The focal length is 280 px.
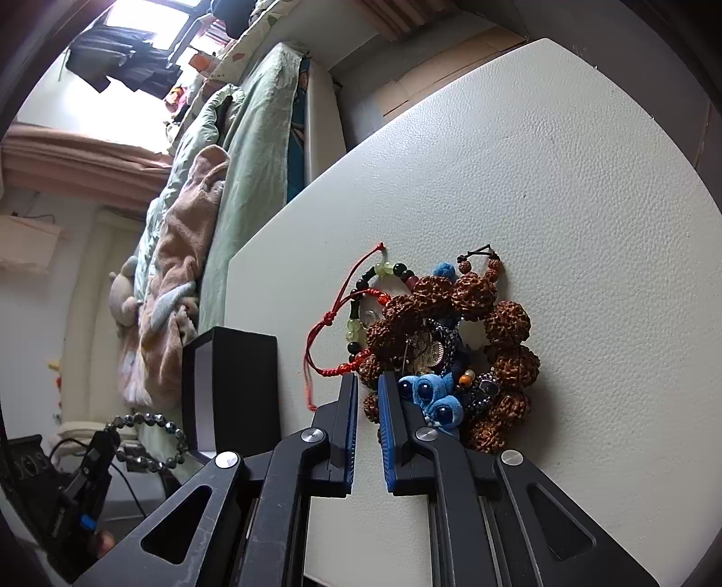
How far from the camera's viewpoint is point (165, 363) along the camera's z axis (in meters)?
0.349

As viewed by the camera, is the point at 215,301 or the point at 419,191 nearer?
the point at 419,191

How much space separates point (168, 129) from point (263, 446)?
7.876 feet

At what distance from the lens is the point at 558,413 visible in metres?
0.088

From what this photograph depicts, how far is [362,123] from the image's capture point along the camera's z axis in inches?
37.37

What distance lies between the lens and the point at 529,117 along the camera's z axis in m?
0.110

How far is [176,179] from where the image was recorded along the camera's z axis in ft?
2.191

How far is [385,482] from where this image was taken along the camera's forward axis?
0.447 ft

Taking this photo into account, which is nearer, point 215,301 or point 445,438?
point 445,438

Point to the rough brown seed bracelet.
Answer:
(497,325)

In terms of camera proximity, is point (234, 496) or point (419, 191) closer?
point (234, 496)

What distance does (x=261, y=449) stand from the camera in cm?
18.9

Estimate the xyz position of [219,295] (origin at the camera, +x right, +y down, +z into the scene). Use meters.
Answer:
(-0.204, -0.023, 0.355)

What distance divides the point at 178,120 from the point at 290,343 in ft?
7.623

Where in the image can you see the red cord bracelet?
(334, 321)

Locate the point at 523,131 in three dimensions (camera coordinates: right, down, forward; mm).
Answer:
(89, -101, 113)

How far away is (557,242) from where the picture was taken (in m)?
0.100

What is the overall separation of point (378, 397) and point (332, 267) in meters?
0.118

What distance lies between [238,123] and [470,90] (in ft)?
2.530
